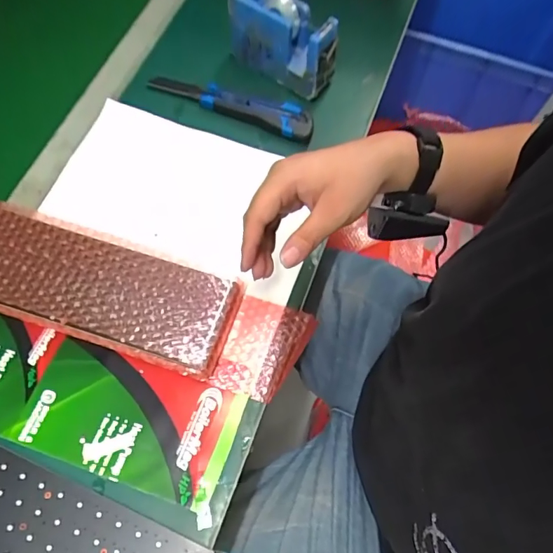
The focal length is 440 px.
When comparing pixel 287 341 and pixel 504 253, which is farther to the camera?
pixel 287 341

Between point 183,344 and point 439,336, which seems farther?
point 183,344

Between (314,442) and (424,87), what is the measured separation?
121.2 cm

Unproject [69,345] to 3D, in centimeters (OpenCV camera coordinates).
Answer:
(-20.1, 6.8, 42.4)

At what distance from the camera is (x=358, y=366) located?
56.4 cm

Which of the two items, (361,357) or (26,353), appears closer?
(26,353)

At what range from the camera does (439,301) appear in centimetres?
31.5

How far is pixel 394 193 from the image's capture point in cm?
39.9

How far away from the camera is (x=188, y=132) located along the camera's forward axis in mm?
551

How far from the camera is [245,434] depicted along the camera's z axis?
39.6 cm

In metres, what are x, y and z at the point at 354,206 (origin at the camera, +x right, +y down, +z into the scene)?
(0.061, -0.054, 0.353)

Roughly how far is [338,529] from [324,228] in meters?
0.349

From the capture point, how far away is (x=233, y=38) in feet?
1.926

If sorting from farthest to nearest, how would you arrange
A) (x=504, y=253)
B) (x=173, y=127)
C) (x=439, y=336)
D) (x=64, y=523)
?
(x=173, y=127), (x=64, y=523), (x=439, y=336), (x=504, y=253)

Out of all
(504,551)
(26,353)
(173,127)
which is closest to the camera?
(504,551)

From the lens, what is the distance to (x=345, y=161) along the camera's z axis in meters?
0.349

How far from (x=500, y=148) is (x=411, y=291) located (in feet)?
0.749

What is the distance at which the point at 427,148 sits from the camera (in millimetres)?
388

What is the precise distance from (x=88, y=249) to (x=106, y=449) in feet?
0.637

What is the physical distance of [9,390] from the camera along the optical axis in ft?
1.324

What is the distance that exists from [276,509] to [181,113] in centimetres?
49.7

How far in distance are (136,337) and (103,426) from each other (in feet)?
0.284

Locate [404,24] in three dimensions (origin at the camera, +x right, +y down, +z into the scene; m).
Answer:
(0.188, -0.363, 0.681)
